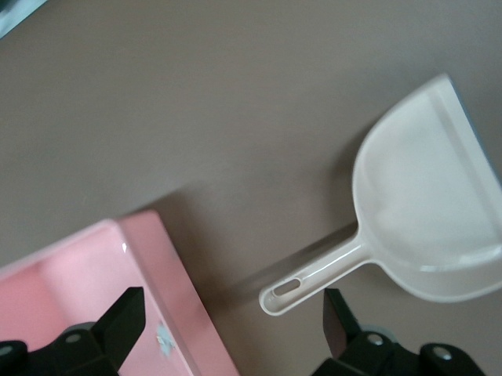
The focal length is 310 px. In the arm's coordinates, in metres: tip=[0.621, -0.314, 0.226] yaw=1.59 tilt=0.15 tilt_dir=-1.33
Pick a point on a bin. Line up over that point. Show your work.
Bin: pixel (87, 270)
Spot straight below the gripper: (272, 217)
Gap right in the image ~ -0.271 m
Gap up in the image ~ -0.083 m
Image right, in the arm's axes = (cos(yaw), sin(yaw)) = (cos(1.59), sin(1.59)) = (-0.019, 1.000)
Image up, in the arm's axes = (-sin(yaw), cos(yaw)) = (-1.000, -0.019)
Move = gap right * image right + gap up * image up = -0.271 * (-0.019, 1.000) + (-0.083) * (-1.000, -0.019) = (0.088, -0.269) m
Goal = tip + move = (0.621, -0.314) + (0.088, -0.269) = (0.709, -0.583) m
Length of the move = sqrt(0.088**2 + (-0.269)**2) = 0.283 m
Already lined up (within 0.02 m)? 0.283 >= 0.02, so no
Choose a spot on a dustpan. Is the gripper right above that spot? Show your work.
Dustpan: pixel (427, 207)
Spot straight below the gripper: (272, 217)
Gap right in the image ~ 0.187 m
Gap up in the image ~ 0.015 m
Image right, in the arm's axes = (cos(yaw), sin(yaw)) = (cos(1.59), sin(1.59)) = (-0.019, 1.000)
Image up, in the arm's axes = (-sin(yaw), cos(yaw)) = (-1.000, -0.019)
Move = gap right * image right + gap up * image up = 0.187 * (-0.019, 1.000) + 0.015 * (-1.000, -0.019) = (-0.019, 0.187) m
Goal = tip + move = (0.621, -0.314) + (-0.019, 0.187) = (0.602, -0.127) m
Length of the move = sqrt((-0.019)**2 + 0.187**2) = 0.188 m
Lined up (within 0.02 m)? 0.188 >= 0.02, so no
